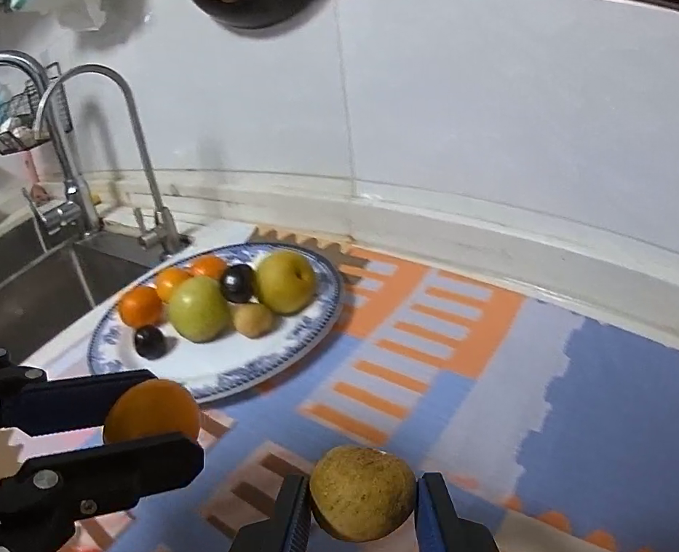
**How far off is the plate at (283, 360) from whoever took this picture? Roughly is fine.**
Roughly 283 mm

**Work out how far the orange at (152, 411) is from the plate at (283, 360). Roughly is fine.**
Roughly 163 mm

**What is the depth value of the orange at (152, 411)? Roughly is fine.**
Roughly 122 mm

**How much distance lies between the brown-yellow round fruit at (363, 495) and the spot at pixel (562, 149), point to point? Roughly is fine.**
Roughly 302 mm

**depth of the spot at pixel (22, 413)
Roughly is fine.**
Roughly 117 mm

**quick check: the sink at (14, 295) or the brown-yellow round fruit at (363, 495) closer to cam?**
The brown-yellow round fruit

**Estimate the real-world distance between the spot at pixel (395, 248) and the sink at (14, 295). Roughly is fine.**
Roughly 554 mm

